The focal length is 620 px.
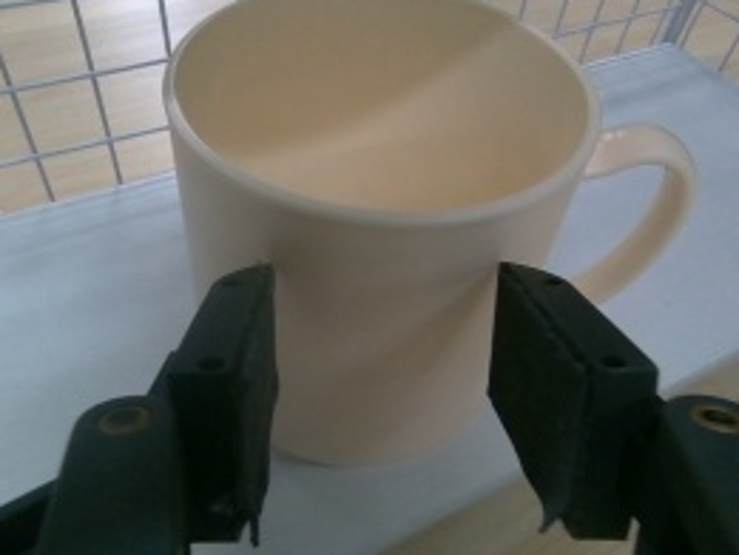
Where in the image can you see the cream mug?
(393, 203)

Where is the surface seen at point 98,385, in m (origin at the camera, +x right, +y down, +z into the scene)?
(-0.076, 0.030, 0.168)

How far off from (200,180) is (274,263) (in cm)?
1.8

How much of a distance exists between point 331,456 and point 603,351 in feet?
0.31

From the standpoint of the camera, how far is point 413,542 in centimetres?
16.6

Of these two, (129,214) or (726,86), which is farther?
(726,86)

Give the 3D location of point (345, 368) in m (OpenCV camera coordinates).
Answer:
(-0.005, 0.017, 0.113)

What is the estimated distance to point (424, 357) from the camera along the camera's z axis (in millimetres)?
114

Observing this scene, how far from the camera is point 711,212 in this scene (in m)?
0.24

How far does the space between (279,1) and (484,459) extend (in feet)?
0.42

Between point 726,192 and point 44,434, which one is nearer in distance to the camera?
point 44,434

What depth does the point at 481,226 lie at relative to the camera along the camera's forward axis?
0.297 ft

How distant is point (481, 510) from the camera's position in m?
0.17

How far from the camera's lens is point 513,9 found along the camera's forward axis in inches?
14.73

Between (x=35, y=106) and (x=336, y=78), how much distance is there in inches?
6.84

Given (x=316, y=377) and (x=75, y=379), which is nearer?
(x=316, y=377)

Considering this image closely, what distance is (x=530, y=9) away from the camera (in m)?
0.37

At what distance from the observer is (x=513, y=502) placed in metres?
0.18
